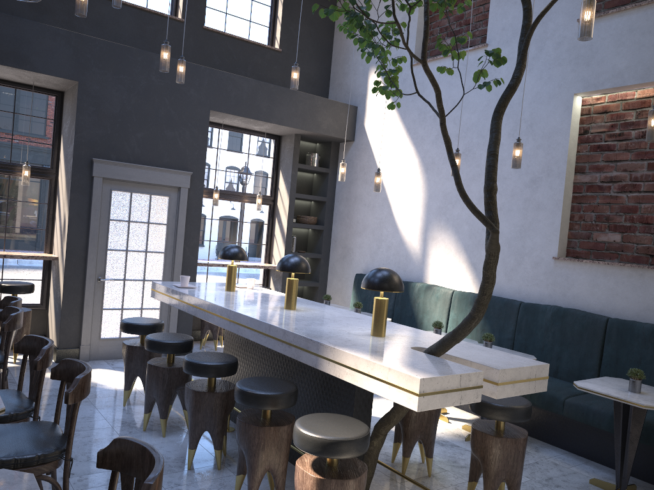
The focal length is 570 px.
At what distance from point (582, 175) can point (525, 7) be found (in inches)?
116

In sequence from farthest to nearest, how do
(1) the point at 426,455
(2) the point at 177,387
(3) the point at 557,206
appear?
(3) the point at 557,206
(2) the point at 177,387
(1) the point at 426,455

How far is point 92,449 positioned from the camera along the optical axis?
3936 mm

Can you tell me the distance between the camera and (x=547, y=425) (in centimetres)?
492

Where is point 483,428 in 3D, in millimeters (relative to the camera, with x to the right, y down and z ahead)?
(962, 1094, 3475)

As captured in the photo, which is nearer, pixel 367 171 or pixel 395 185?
pixel 395 185

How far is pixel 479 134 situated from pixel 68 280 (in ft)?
15.7

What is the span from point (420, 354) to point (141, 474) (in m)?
1.56

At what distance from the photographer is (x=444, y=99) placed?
6819mm

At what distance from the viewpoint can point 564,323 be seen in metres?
5.23

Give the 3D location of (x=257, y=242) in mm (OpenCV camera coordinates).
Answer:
(-1009, -120, 8250)

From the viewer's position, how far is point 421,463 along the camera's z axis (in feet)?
13.8

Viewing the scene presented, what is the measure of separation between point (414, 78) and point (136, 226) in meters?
4.33

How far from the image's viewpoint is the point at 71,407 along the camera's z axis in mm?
2954

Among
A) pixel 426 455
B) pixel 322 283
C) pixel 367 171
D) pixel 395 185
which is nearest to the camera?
pixel 426 455

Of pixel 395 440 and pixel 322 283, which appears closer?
pixel 395 440

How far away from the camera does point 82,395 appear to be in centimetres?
274

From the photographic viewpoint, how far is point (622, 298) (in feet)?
16.4

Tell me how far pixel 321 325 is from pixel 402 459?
1.16m

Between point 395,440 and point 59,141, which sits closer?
point 395,440

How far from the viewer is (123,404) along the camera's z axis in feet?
16.0

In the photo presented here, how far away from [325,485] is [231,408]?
4.66ft

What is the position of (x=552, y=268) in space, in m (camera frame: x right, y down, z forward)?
(2.21, 0.18, 5.56)
